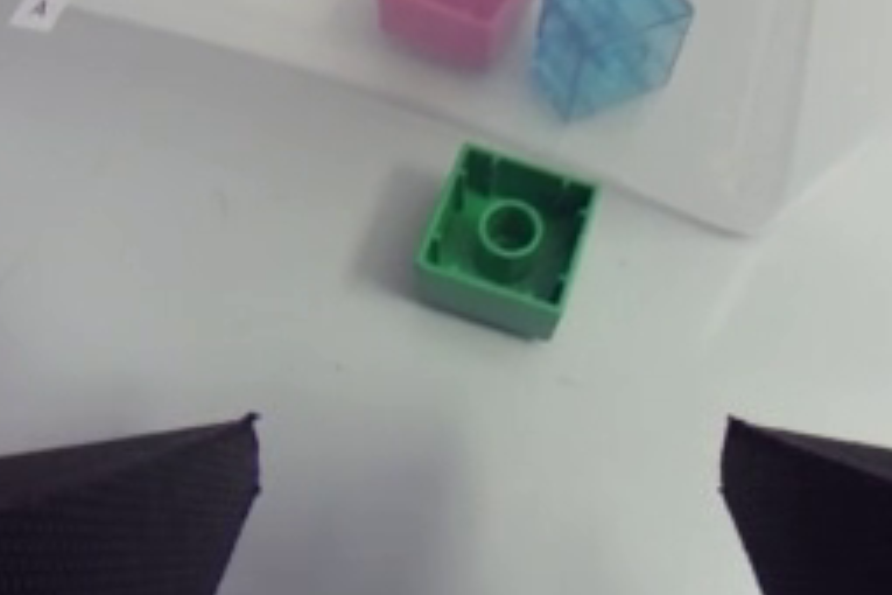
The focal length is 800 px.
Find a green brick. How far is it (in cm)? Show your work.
Position in the image: (498, 260)
Edge pixels: (433, 219), (575, 266)
Size in the image = √((575 − 433)² + (266 − 219)²) = 150 px
Physical size ≈ 3.3 cm
Depth = focal length × physical size ÷ size in the image = 800 × 3.3 ÷ 150 = 17.6 cm
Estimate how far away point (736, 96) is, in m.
0.212
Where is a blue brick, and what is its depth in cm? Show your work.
Position in the image: (613, 15)
Edge pixels: (537, 62), (690, 11)
Size in the image = √((690 − 537)² + (62 − 11)²) = 161 px
Physical size ≈ 4.0 cm
Depth = focal length × physical size ÷ size in the image = 800 × 4.0 ÷ 161 = 19.9 cm
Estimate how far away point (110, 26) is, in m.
0.209
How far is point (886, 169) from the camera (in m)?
0.206
